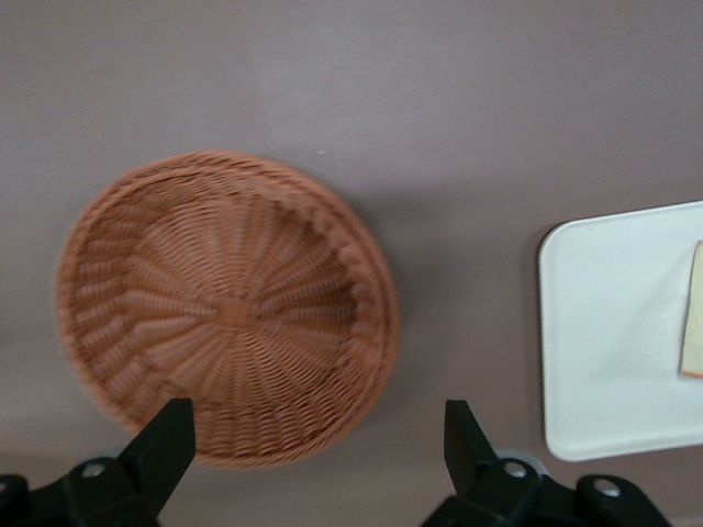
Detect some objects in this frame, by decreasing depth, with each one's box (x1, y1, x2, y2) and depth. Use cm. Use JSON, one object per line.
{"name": "white tray", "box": [539, 202, 703, 461], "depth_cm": 41.2}
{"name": "brown wicker basket", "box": [57, 152, 399, 468], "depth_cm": 39.9}

